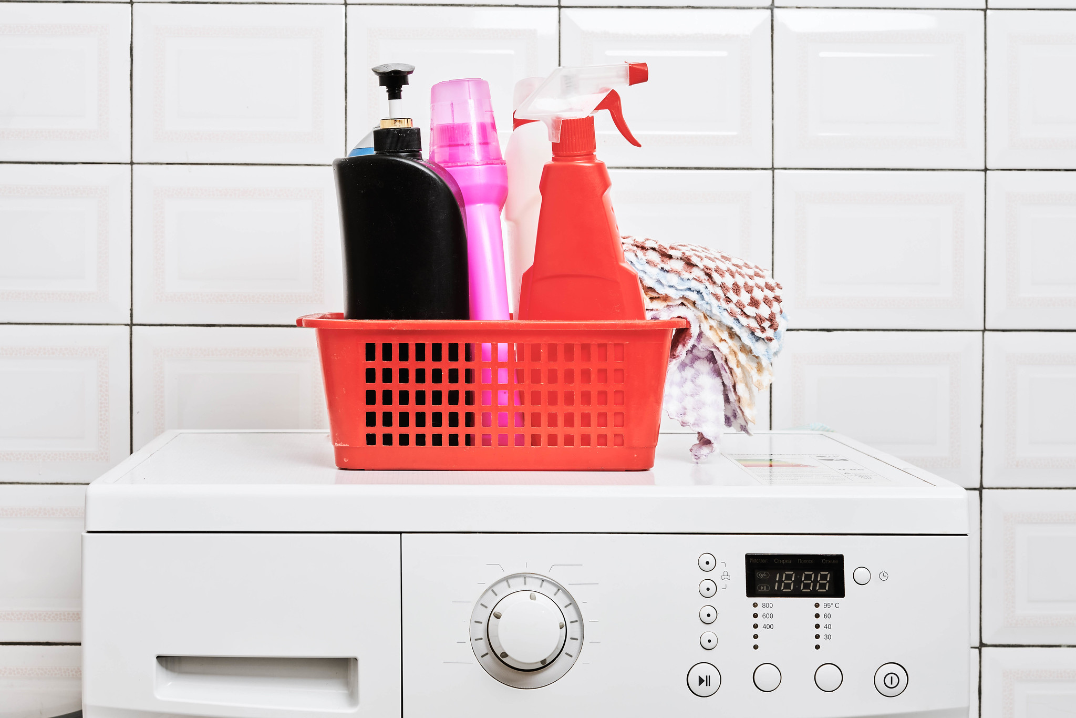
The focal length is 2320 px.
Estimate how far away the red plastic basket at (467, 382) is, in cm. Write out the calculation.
Edge pixels: (324, 389), (661, 397)
Actual size ≈ 24.4 cm
Size in pixels = √((661 − 324)² + (397 − 389)²) = 337 px
Depth = focal length × actual size / size in pixels = 2320 × 24.4 / 337 = 168.0 cm
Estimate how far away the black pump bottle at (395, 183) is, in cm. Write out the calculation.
Edge pixels: (389, 63), (410, 319)
Actual size ≈ 18.3 cm
Size in pixels = √((410 − 389)² + (319 − 63)²) = 257 px
Depth = focal length × actual size / size in pixels = 2320 × 18.3 / 257 = 165.2 cm
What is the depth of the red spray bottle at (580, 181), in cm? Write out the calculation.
Edge pixels: (580, 67), (580, 320)
Actual size ≈ 18.3 cm
Size in pixels = 320 − 67 = 253 px
Depth = focal length × actual size / size in pixels = 2320 × 18.3 / 253 = 167.8 cm
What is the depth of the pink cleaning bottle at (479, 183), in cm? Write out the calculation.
Edge pixels: (450, 81), (503, 320)
Actual size ≈ 18.0 cm
Size in pixels = √((503 − 450)² + (320 − 81)²) = 245 px
Depth = focal length × actual size / size in pixels = 2320 × 18.0 / 245 = 170.4 cm
